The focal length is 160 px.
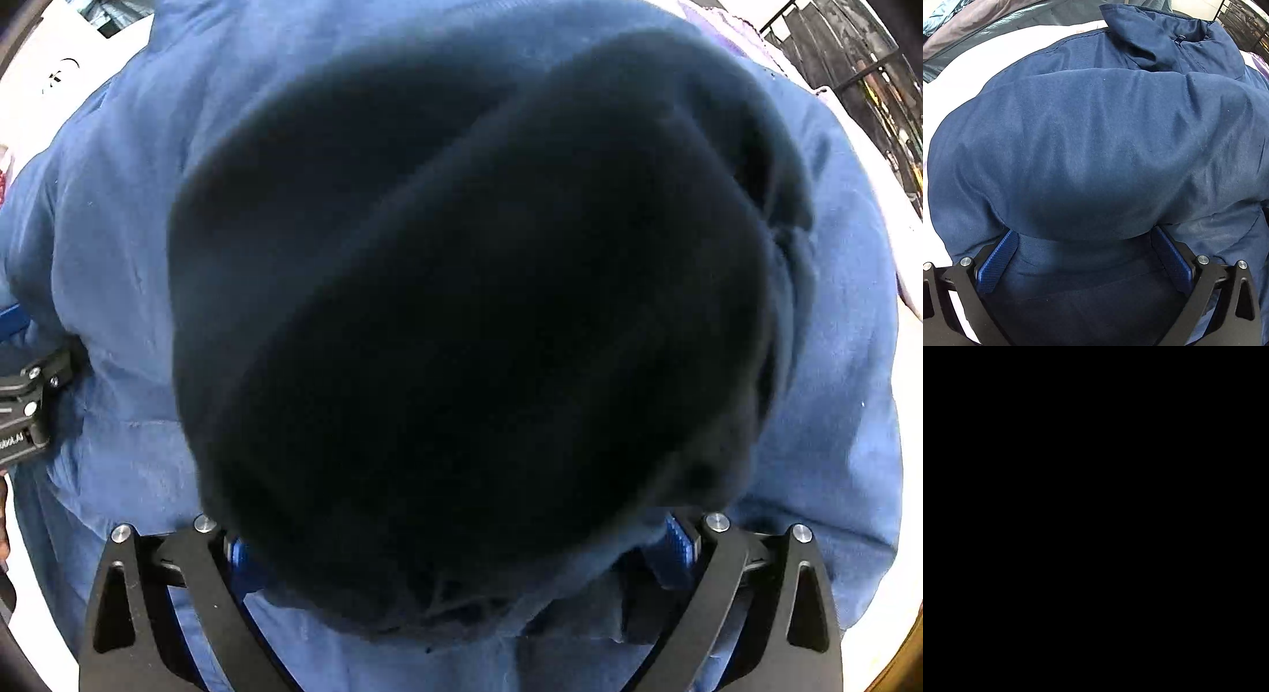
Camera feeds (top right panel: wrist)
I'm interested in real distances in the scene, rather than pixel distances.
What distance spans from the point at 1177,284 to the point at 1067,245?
0.07m

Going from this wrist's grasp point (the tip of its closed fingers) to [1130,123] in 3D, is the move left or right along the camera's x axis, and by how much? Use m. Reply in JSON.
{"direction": "right", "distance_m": 0.028}

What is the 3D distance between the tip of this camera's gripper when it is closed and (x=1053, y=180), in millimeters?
64

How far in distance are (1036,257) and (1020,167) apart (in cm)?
6.3

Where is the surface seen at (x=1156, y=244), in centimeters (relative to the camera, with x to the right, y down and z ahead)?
(4.2, 4.8, 9.9)

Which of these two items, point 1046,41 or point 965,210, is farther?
point 1046,41

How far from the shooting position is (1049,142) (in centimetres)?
7.7

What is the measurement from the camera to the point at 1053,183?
7.7 cm

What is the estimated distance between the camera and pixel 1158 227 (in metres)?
0.10

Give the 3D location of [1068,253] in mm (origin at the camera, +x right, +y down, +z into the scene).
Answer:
(-17, 53, 97)

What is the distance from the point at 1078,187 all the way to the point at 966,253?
98 millimetres

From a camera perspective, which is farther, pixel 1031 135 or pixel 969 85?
pixel 969 85

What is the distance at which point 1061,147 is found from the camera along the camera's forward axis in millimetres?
77

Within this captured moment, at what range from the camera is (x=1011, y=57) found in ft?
0.51

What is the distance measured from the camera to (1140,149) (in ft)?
0.25

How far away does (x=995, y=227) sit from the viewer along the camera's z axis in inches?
3.57

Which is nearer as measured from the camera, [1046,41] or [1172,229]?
[1172,229]

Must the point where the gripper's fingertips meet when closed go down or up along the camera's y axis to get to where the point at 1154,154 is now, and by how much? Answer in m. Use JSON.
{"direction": "up", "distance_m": 0.048}

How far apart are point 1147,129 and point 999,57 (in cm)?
23.0

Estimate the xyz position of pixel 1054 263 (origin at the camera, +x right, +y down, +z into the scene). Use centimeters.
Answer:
(-2.6, 6.0, 9.4)

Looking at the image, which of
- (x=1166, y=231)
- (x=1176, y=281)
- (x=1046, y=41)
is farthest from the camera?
(x=1046, y=41)

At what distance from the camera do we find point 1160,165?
0.07 metres

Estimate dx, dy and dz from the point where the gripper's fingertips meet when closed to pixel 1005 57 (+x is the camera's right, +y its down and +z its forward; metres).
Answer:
(-0.109, -0.202, 0.029)

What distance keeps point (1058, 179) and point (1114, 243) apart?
0.06m

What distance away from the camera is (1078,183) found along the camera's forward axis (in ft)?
0.25

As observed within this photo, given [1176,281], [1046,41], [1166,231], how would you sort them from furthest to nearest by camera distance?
[1046,41], [1166,231], [1176,281]

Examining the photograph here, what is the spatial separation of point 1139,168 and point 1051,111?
0.05 m
